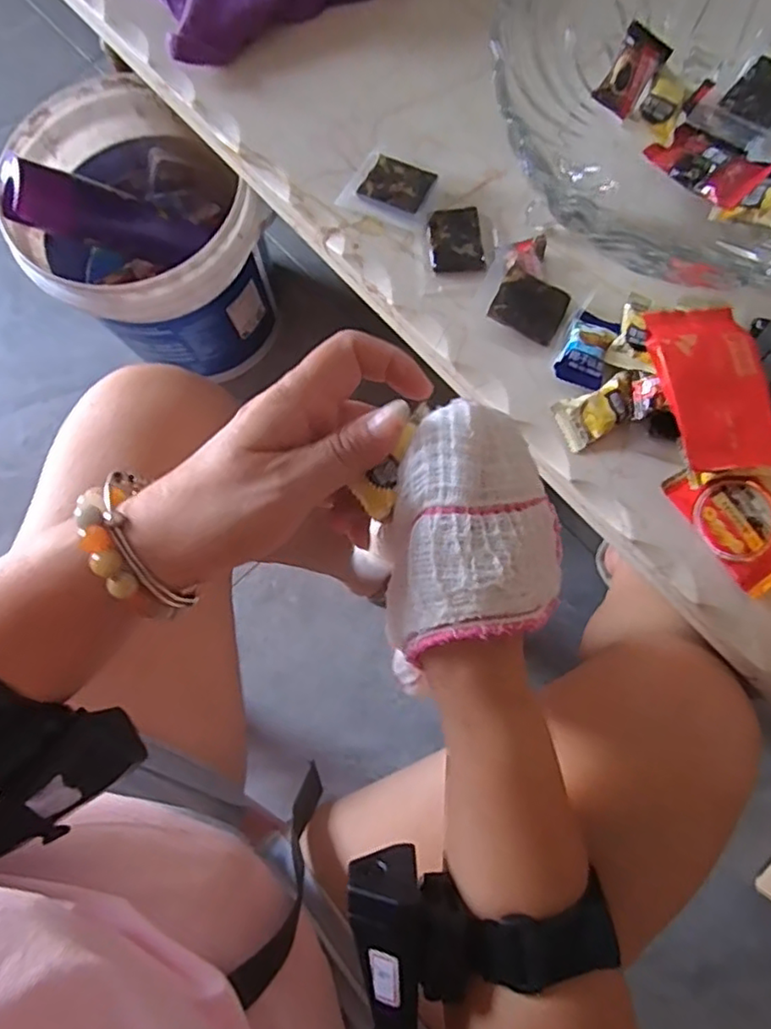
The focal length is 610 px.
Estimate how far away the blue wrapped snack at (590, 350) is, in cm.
36.0
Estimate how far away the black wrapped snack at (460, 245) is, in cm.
38.2
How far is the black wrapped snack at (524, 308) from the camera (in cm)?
36.4
